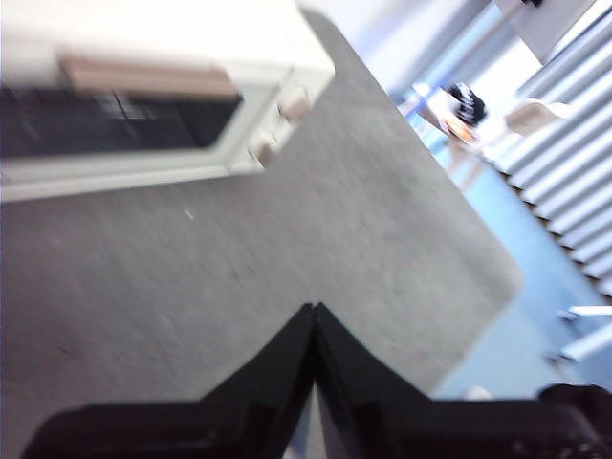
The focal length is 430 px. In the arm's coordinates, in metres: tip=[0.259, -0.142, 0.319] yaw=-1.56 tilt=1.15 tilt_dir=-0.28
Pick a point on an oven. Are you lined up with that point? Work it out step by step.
Oven: at (144, 86)
Going straight down, the gripper lands: below the image
Gap right in the image ≈ -0.071 m
Gap up in the image ≈ 0.230 m
Image right, in the arm's axes = (cos(yaw), sin(yaw)) = (cos(-1.56), sin(-1.56)) = (0.011, -1.000)
Image up, in the arm's axes = (-sin(yaw), cos(yaw)) = (1.000, 0.011)
Move = gap right × image right + gap up × image up = -0.071 × (0.011, -1.000) + 0.230 × (1.000, 0.011) = (0.229, 0.074) m
Target = tip + move = (0.259, -0.142) + (0.229, 0.074) = (0.488, -0.068) m
Length of the move = √(0.229² + 0.074²) = 0.241 m
Lined up (within 0.02 m)? 0.241 ≥ 0.02, so no
